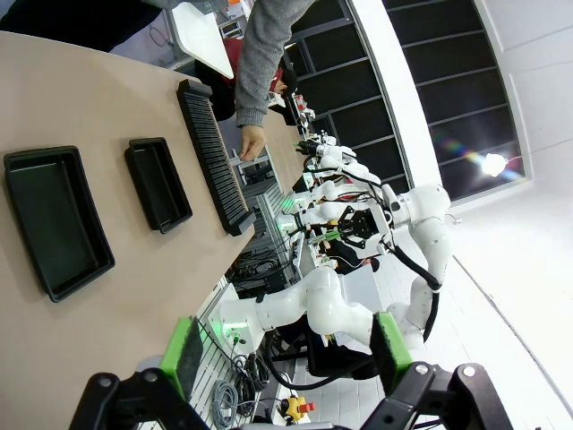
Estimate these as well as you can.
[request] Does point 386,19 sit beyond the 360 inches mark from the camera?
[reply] No.
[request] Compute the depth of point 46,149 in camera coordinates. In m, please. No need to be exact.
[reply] 0.34 meters.
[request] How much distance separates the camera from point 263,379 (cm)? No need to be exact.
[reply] 113 centimeters.
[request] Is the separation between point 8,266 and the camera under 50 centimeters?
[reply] Yes.
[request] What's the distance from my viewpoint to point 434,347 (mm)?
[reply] 2539 millimeters.
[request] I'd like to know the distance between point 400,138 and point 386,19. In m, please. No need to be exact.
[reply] 1.90 meters.
